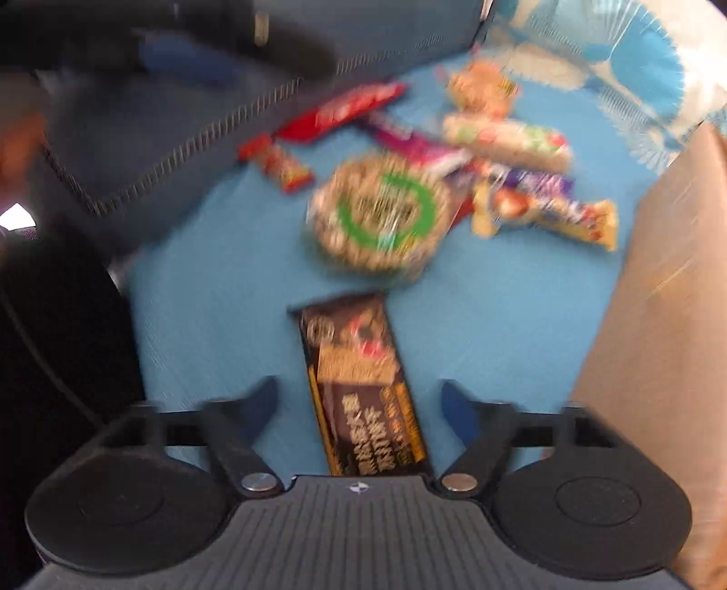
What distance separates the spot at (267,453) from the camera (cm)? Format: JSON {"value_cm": 16.2}
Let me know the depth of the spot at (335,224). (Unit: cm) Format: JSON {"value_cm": 18.7}
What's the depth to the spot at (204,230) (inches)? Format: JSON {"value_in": 8.6}
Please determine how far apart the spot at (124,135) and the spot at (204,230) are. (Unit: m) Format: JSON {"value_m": 0.092}
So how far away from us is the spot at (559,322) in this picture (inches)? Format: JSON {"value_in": 7.9}
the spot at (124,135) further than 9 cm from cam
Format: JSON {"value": true}
